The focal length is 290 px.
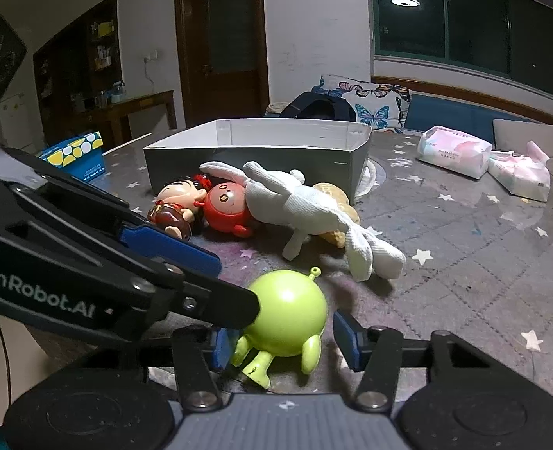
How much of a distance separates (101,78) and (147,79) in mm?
906

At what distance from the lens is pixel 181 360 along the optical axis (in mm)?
71

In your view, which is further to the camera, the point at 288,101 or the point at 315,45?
the point at 288,101

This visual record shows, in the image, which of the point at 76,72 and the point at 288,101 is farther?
the point at 76,72

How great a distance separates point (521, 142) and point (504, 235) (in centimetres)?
182.6

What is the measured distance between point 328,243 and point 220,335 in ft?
0.583

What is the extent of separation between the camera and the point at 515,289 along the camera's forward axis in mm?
185

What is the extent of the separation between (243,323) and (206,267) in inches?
1.81

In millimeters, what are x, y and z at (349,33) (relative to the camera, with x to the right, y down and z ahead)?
(517, -1407, 1738)

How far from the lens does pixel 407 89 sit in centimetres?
159.0

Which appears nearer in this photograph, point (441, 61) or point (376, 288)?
point (376, 288)

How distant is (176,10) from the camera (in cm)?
198.8

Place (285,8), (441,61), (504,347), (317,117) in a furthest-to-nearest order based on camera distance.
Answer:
(441,61) → (285,8) → (317,117) → (504,347)

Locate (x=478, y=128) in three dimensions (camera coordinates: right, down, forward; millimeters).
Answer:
(1376, -693, 1572)

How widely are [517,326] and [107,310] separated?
24.8 centimetres

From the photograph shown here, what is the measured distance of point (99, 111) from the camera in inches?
76.70

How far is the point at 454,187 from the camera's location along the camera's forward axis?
1.213 feet

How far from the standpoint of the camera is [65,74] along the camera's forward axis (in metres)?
2.971

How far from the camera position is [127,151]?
69.8cm

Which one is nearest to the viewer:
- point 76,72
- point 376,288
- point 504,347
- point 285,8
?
point 504,347

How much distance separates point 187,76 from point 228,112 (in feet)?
1.746

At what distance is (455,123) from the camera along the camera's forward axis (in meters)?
1.628

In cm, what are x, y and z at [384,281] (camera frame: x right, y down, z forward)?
(8.5, 4.4, 21.5)
